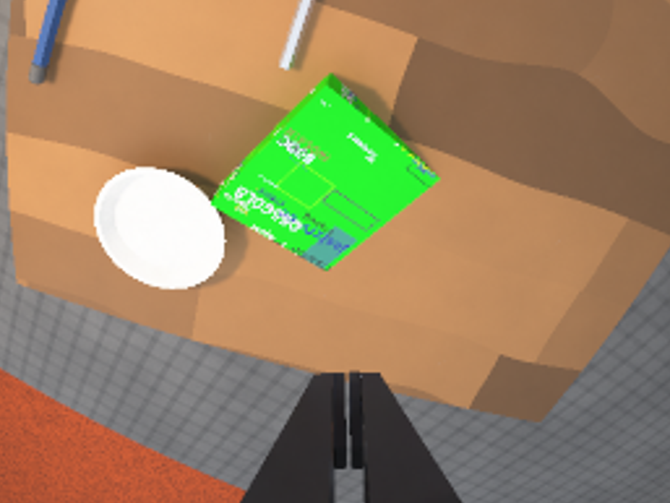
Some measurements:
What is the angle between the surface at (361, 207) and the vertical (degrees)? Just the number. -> 74
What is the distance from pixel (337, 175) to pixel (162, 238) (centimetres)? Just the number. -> 11.6
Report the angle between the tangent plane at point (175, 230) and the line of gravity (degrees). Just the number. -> 90
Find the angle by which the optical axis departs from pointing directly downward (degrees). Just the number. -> 34
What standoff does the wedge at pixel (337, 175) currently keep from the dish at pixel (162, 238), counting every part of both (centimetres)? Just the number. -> 0.5
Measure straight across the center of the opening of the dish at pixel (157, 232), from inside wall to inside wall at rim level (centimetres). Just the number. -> 7.5
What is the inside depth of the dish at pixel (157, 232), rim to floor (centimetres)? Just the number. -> 0.9
